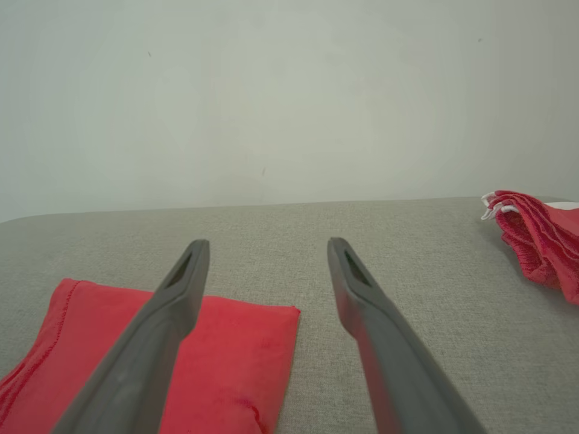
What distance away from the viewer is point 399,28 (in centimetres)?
50.6

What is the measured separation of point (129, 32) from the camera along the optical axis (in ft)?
1.817

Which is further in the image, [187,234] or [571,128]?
[571,128]

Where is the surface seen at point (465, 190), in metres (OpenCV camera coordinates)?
(0.350, -0.053, 0.606)

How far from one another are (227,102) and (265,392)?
53.5 cm

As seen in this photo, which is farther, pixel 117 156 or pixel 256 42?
pixel 117 156

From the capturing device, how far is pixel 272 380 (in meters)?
0.197

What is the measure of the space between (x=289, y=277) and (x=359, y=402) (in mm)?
134

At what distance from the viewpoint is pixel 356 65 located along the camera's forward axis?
536 millimetres

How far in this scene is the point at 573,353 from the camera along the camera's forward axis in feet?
0.672

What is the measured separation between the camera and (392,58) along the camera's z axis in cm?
52.5

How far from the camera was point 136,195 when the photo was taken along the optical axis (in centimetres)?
70.4

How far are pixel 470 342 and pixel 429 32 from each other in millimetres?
494

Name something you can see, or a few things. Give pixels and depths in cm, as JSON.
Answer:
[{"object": "garment", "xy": [236, 355], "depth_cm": 21.3}]

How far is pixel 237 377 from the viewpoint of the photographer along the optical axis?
0.651 ft

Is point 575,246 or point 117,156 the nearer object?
point 575,246

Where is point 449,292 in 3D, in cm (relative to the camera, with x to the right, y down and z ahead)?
(14.2, 6.7, 26.3)

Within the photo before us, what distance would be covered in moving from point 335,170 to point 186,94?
330 millimetres
